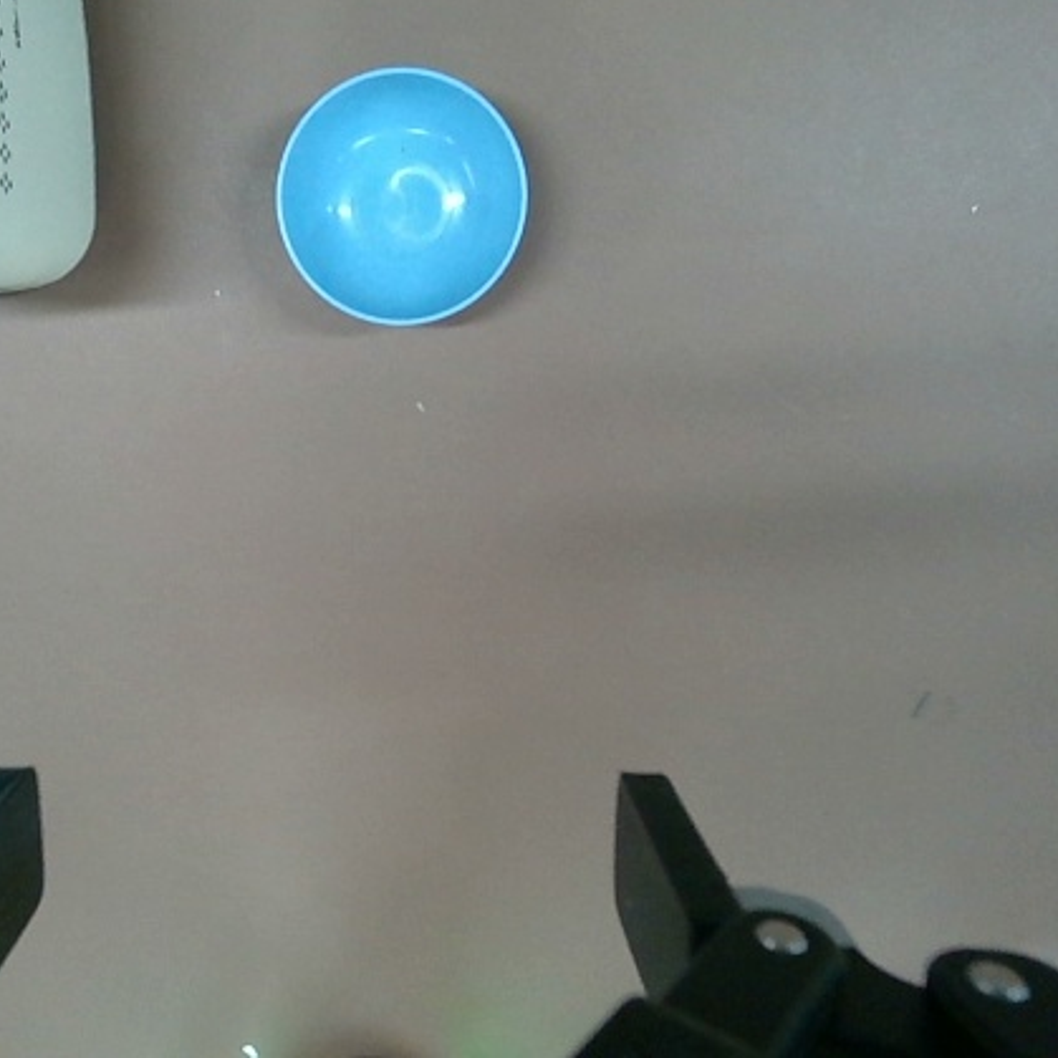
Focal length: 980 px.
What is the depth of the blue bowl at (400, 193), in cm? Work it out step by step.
Physical size ≈ 13.9 cm
Opposite edges: (402, 69), (402, 324)
Size in pixels = 324 - 69 = 255 px
Depth = focal length * physical size / size in pixels = 980 * 13.9 / 255 = 53.4 cm
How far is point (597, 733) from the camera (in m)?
0.637
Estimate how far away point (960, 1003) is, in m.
0.093
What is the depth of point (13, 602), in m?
0.636
